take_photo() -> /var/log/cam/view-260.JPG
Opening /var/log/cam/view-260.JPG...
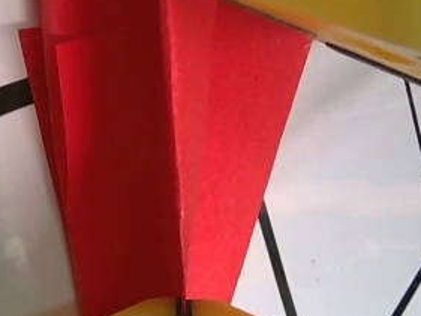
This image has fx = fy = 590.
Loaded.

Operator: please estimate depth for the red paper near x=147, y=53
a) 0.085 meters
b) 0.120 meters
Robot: a
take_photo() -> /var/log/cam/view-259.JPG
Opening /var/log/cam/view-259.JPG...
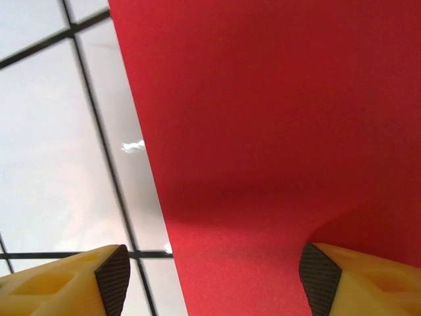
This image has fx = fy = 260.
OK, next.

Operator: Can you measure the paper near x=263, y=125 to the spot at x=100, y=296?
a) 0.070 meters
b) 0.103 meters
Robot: a
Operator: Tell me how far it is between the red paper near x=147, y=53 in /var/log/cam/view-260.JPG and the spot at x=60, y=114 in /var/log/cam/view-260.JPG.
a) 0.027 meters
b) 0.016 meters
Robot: b
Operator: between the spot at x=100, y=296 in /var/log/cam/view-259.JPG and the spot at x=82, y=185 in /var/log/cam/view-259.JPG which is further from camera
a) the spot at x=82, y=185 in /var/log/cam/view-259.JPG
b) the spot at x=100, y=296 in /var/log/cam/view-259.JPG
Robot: a
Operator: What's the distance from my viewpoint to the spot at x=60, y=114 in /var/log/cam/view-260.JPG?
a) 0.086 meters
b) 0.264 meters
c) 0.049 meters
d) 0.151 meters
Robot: a
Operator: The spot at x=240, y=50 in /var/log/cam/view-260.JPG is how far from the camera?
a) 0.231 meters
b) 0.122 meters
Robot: b
